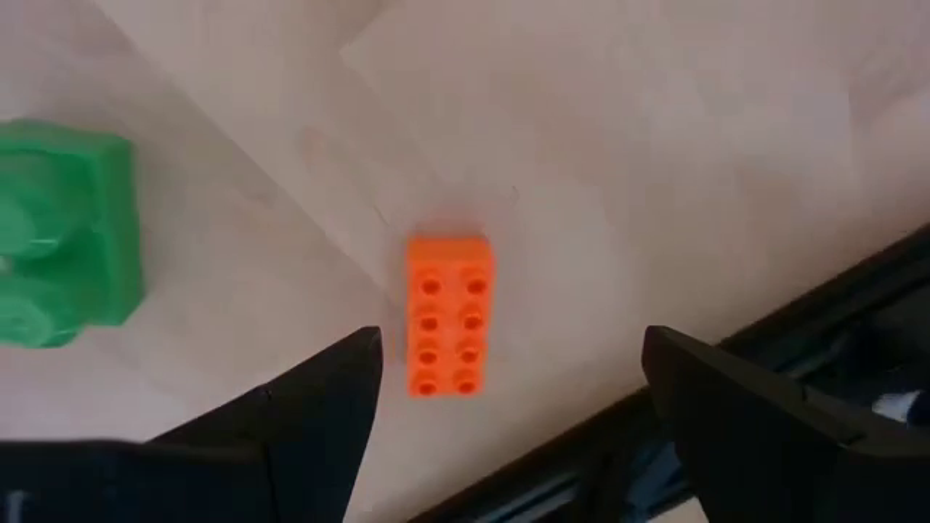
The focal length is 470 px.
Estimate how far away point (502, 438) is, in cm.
24.5
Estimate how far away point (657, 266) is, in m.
0.21
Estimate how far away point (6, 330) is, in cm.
14.1
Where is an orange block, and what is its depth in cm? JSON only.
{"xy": [449, 315], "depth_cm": 17.6}
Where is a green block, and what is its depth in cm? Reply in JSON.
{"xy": [61, 233], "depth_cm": 13.6}
